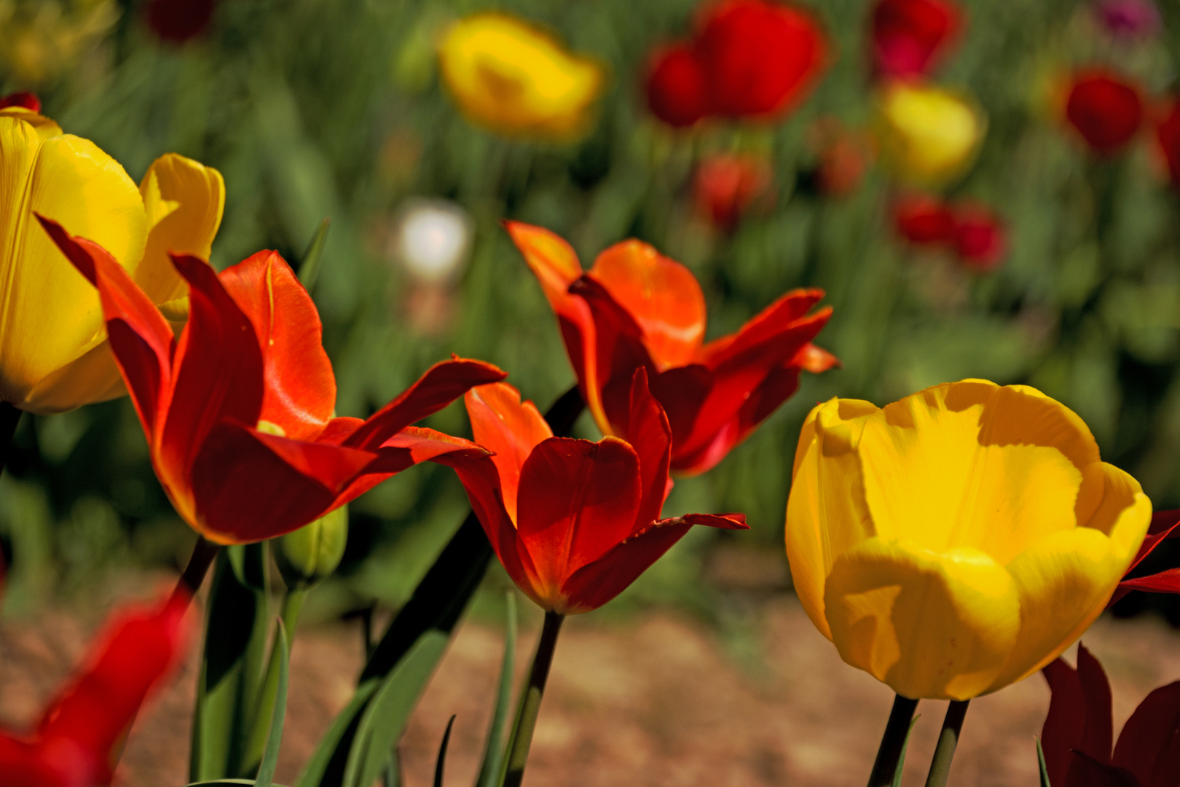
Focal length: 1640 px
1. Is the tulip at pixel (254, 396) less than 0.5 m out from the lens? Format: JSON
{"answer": true}
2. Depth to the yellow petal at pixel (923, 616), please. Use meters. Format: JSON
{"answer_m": 0.320}
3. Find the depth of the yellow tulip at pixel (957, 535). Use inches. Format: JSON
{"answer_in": 13.9}
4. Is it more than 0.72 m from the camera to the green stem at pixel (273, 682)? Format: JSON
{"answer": false}
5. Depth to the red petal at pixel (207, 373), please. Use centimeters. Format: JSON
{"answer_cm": 31.9}
